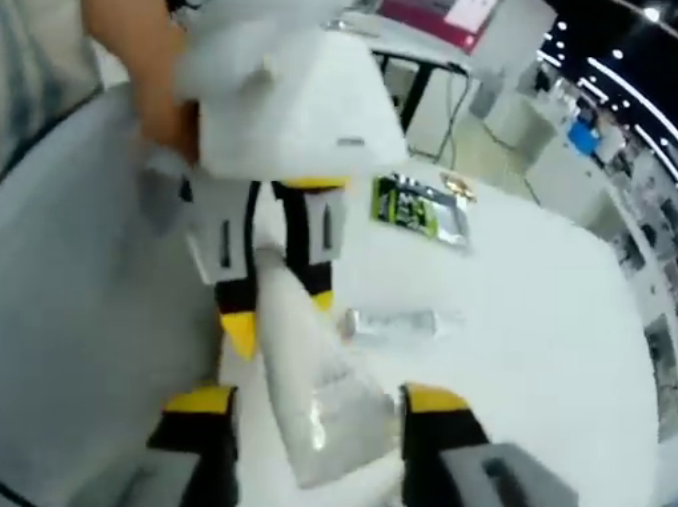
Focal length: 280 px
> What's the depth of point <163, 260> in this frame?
about 23.0 centimetres
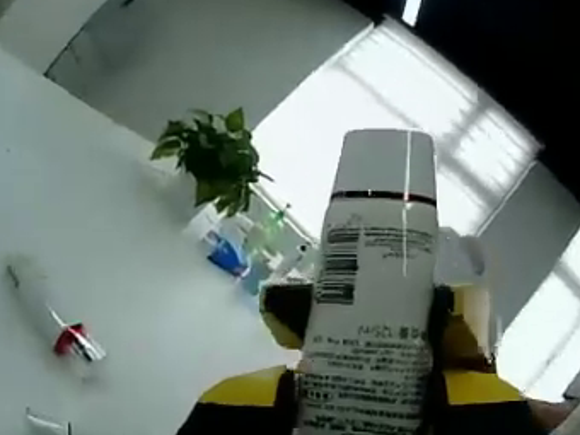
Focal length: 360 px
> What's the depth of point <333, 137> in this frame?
about 255.2 centimetres
